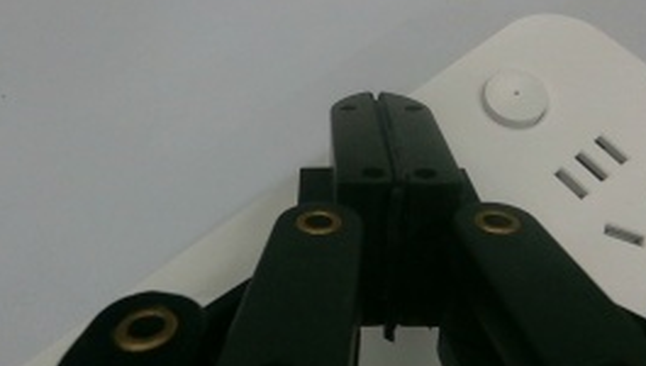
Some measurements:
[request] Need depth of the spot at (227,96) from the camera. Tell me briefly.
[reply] It's roughly 16.6 cm from the lens.
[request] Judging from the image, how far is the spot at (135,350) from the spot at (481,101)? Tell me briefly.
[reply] They're about 9.2 cm apart.
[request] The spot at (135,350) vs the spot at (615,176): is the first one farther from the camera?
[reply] No
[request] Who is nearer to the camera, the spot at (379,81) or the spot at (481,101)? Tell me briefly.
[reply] The spot at (481,101) is in front.
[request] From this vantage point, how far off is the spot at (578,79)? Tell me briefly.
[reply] I'd say 12.1 cm.
